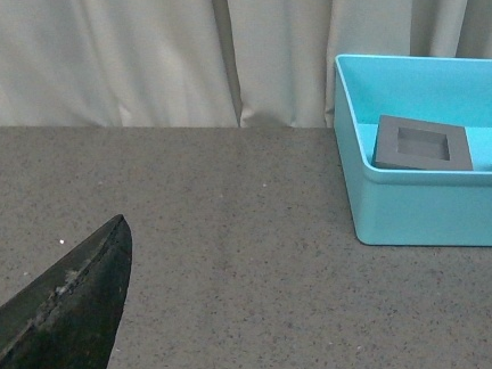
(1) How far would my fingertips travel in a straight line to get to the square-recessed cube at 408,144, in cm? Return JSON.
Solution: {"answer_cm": 39.5}
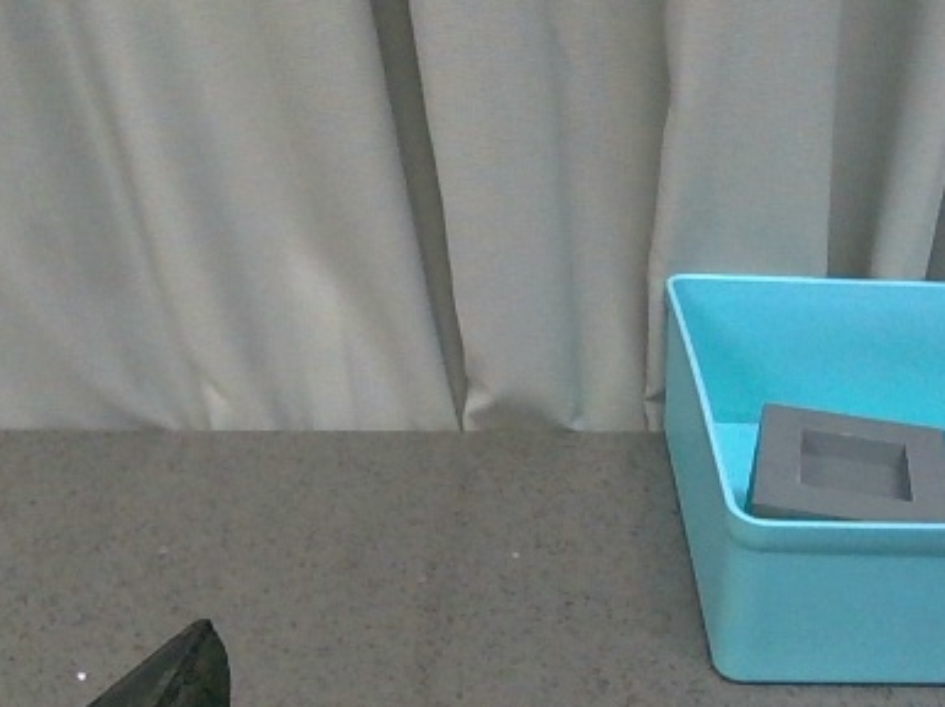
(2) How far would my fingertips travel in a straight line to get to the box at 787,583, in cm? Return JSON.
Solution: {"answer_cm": 32.1}
